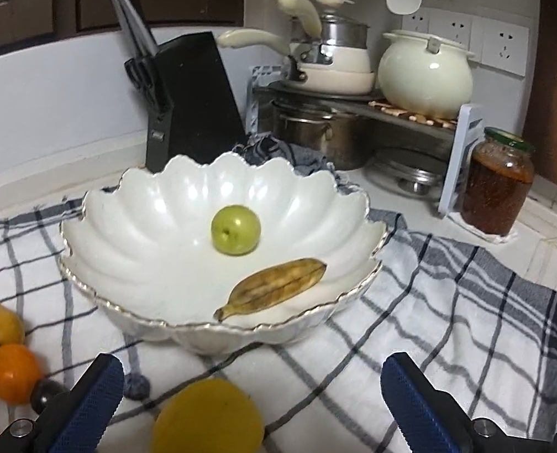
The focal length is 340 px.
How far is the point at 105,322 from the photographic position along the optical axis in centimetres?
25.3

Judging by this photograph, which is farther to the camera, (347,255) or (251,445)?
(347,255)

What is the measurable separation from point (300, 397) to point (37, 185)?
509 mm

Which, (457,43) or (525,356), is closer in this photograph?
(525,356)

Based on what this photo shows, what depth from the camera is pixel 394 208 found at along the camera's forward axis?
1.590 ft

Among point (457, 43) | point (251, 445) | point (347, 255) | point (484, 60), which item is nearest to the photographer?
point (251, 445)

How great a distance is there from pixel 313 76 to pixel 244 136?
6.20 inches

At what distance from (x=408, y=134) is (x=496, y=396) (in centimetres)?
51.9

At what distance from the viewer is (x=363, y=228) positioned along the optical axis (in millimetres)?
309

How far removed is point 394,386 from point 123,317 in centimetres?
15.1

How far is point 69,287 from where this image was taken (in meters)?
0.285

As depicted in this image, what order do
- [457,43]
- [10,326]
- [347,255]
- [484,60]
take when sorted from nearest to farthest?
1. [10,326]
2. [347,255]
3. [457,43]
4. [484,60]

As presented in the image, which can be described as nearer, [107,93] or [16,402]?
[16,402]

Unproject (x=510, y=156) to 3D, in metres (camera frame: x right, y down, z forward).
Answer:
(0.316, -0.102, 0.380)

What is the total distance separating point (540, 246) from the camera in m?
0.431

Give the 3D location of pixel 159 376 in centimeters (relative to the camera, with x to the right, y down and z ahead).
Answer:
(-8.3, 10.5, 21.4)

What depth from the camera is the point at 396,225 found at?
1.294 ft

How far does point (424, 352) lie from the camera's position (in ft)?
0.810

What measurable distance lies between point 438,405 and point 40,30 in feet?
2.040

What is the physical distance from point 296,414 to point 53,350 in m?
0.196

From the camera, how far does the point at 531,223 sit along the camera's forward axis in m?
0.483

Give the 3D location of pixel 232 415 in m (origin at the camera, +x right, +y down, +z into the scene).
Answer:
(-0.021, 0.092, 0.148)

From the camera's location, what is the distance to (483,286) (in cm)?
32.7
